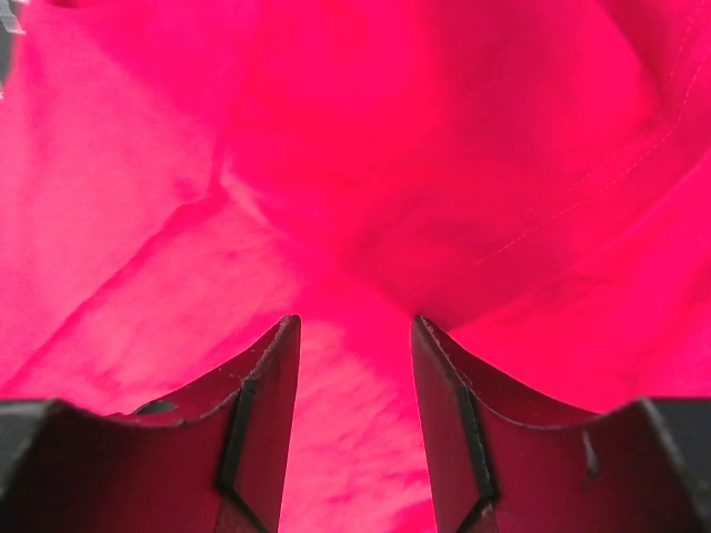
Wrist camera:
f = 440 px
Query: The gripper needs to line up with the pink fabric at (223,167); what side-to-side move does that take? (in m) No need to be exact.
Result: Left: 0.06 m
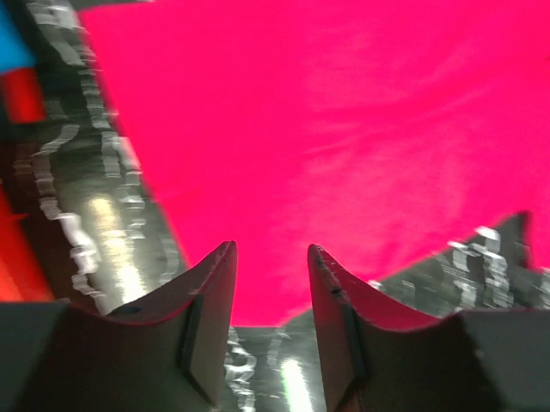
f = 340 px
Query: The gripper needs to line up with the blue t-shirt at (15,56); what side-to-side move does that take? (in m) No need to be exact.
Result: Left: 0.15 m
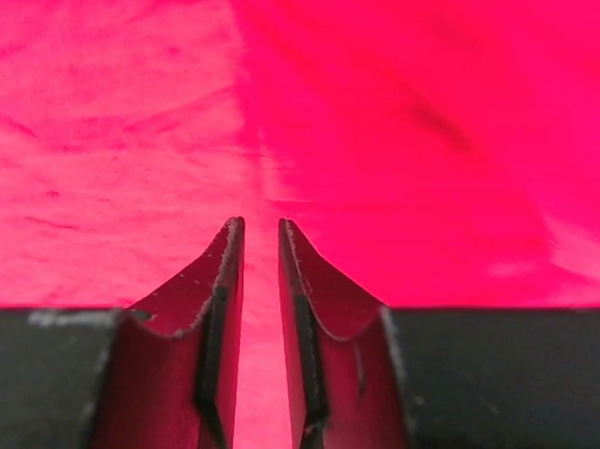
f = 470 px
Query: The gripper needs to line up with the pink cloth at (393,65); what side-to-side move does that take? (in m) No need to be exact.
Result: Right: 0.06 m
